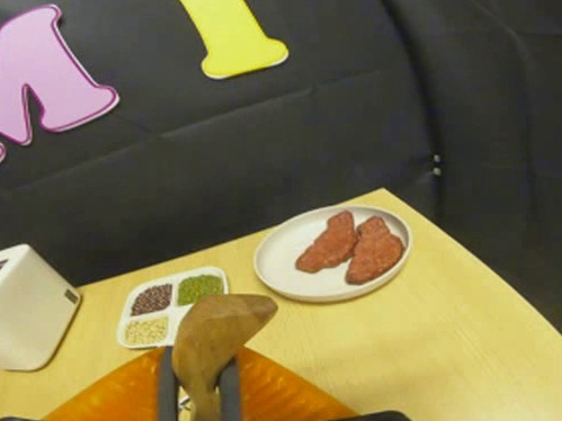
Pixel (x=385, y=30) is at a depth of 53.3 cm.
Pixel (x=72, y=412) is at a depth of 6.8 cm.
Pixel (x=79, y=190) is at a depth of 51.4 cm.
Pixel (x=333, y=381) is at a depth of 25.2 cm.
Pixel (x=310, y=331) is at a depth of 31.4 cm.
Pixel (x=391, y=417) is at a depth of 7.3 cm.
